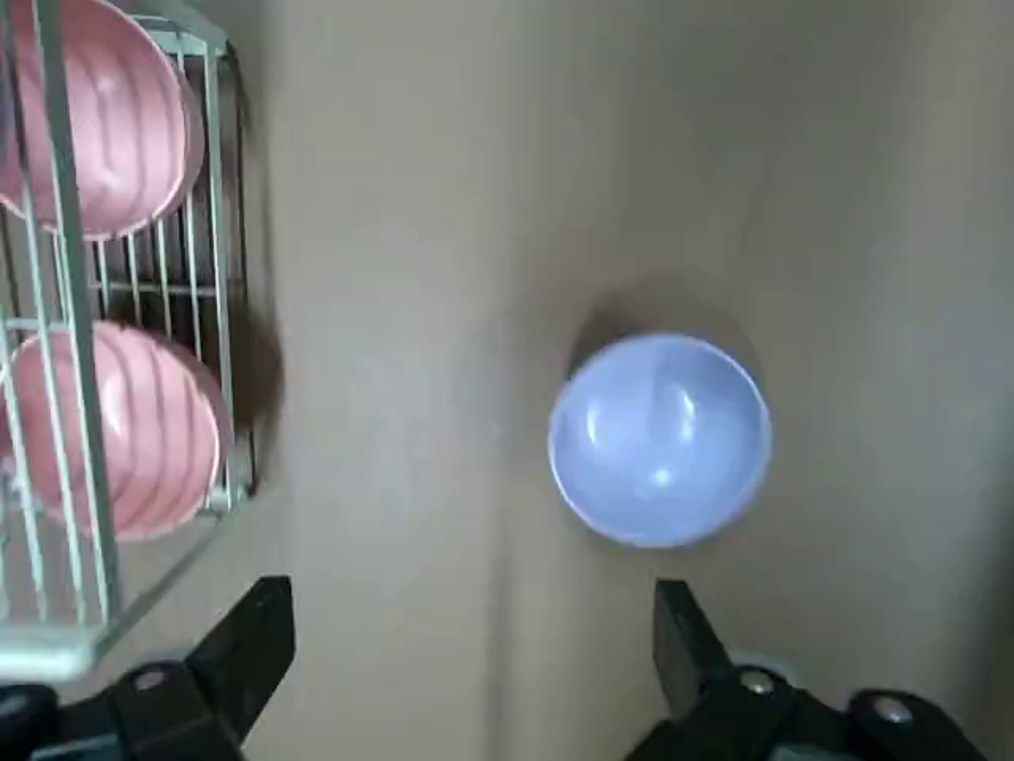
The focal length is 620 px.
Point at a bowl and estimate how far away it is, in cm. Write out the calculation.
Location: (659, 424)
Opposite edges: (548, 441), (770, 441)
Size in pixels = 770 - 548 = 222 px
Actual size ≈ 13.8 cm
Depth = focal length * actual size / size in pixels = 620 * 13.8 / 222 = 38.5 cm
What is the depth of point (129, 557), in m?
0.465
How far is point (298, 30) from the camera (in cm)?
37.6
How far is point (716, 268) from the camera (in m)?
0.406
